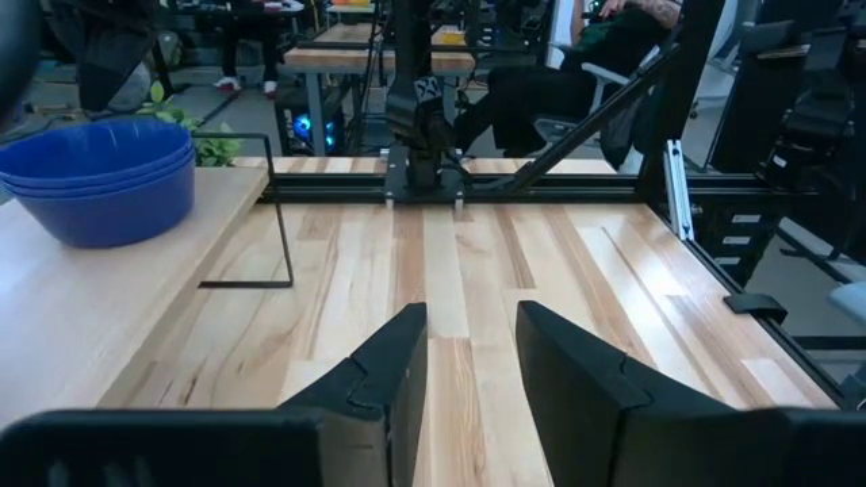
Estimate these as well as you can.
Input: For the blue bowl at x=115, y=218, what's the left/right correction for the gripper? Report lengths in centimetres.
Output: 22.9 centimeters to the left
Input: If we only count the gripper's forward direction, how far is the blue bowl at x=115, y=218 from the fingertips? Report lengths in centimetres.
Output: Around 18.7 centimeters
